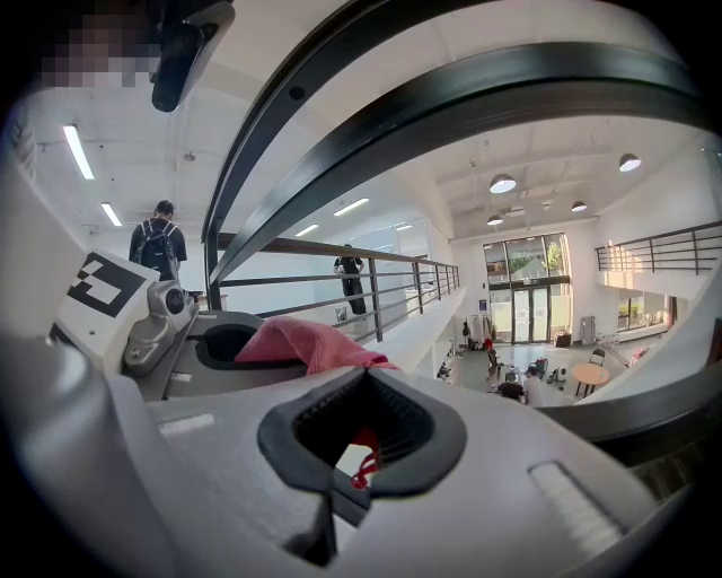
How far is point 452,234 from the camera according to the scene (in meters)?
6.06

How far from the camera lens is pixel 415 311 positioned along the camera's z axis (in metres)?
2.53

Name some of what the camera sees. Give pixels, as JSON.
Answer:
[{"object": "cloth", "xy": [308, 343]}]

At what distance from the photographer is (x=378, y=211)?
4.81 m

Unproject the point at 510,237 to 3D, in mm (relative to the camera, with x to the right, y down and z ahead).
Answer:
(5269, -1770, 5041)

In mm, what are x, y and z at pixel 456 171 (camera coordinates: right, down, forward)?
(2131, -2731, 3333)

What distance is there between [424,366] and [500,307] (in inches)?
213.51

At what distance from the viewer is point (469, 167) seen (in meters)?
3.15

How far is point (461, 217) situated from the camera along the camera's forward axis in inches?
233.99

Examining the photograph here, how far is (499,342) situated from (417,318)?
19.187 feet

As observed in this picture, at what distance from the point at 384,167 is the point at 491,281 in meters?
7.41

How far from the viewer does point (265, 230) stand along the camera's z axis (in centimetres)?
16.4

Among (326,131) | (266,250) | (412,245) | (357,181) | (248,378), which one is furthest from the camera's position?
(412,245)

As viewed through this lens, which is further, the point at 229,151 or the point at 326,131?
the point at 326,131

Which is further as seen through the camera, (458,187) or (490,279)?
(490,279)

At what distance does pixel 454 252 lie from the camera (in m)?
6.37

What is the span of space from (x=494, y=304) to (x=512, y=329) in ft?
4.08

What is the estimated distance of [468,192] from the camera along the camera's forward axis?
4207mm
